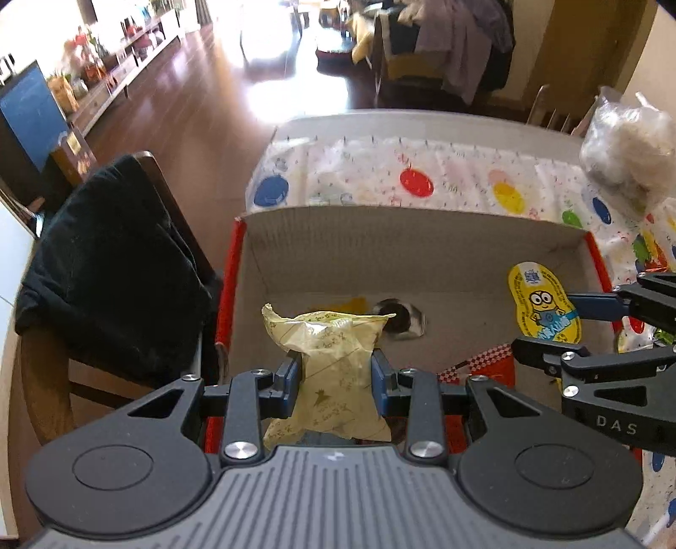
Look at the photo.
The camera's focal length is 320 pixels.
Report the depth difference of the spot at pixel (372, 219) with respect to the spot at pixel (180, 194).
-120.6 centimeters
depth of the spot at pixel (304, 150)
38.5 centimeters
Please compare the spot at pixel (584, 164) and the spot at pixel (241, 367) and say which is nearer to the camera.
The spot at pixel (241, 367)
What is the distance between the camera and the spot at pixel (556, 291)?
18.1 centimeters
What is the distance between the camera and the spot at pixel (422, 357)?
25.8 centimeters
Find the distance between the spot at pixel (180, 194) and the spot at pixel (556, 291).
160.6 centimeters
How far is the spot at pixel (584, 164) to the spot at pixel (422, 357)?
46.4 centimeters
